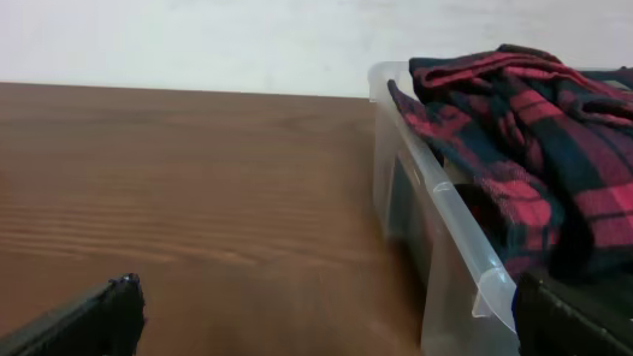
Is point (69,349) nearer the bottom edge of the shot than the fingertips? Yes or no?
Yes.
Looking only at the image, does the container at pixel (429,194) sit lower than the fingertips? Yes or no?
No.
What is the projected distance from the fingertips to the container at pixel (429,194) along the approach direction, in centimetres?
Estimated 9.6 centimetres.
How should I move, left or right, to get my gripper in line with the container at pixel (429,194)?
Right for the container at pixel (429,194).
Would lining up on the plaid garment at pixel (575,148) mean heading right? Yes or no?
Yes.
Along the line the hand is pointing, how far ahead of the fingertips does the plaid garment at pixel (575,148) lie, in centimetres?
About 11.0 centimetres.
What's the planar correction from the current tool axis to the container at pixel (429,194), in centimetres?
Go 5.5 centimetres right and 3.2 centimetres down.
